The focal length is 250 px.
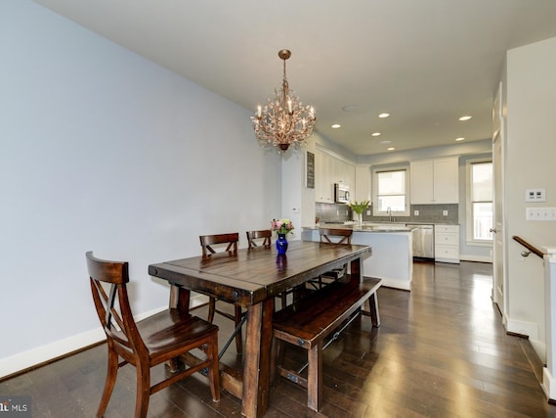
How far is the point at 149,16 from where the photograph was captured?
2118mm

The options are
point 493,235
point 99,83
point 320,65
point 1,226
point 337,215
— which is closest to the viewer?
point 1,226

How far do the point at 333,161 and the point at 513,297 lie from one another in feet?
13.1

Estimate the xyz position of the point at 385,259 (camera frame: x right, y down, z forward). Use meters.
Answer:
(1.68, 0.80, 3.99)

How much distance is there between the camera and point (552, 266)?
162 centimetres

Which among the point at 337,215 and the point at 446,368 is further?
the point at 337,215

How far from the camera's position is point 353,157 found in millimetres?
7032

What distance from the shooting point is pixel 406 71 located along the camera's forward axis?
2949 millimetres

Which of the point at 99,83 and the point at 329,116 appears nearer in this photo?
the point at 99,83

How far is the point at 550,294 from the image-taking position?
1.61 meters

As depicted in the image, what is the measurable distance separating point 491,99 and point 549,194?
1974 mm

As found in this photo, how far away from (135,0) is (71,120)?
43.8 inches

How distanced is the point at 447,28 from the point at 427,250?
5011 mm

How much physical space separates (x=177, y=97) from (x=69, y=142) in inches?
50.0

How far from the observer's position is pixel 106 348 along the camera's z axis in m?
2.28

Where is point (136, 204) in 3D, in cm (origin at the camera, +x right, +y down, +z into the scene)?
(-146, -5, 261)

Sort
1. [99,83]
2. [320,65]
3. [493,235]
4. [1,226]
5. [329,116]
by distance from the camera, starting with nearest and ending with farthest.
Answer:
[1,226] < [99,83] < [320,65] < [493,235] < [329,116]

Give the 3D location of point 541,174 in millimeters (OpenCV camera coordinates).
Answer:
(2471, -321, 2394)

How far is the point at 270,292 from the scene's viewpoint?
1417 mm

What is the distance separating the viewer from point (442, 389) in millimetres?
1708

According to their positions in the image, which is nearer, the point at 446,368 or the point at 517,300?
the point at 446,368

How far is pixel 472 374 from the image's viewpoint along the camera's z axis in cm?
187

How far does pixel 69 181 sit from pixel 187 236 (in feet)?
4.17
